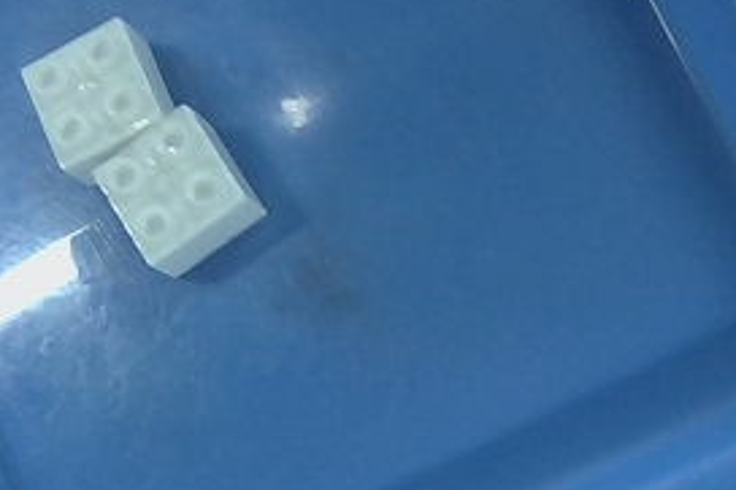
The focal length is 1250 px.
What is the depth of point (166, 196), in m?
0.332
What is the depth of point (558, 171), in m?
0.330
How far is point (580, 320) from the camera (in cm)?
32.6
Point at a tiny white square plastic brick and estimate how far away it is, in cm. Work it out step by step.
Pixel: (179, 190)
Endpoints: (140, 137), (215, 249)
Apparent span = sqrt((215 - 140)^2 + (249 - 137)^2) = 135 px
Actual span: about 3.6 cm
Distance = focal length * actual span / apparent span = 1250 * 3.6 / 135 = 33.3 cm
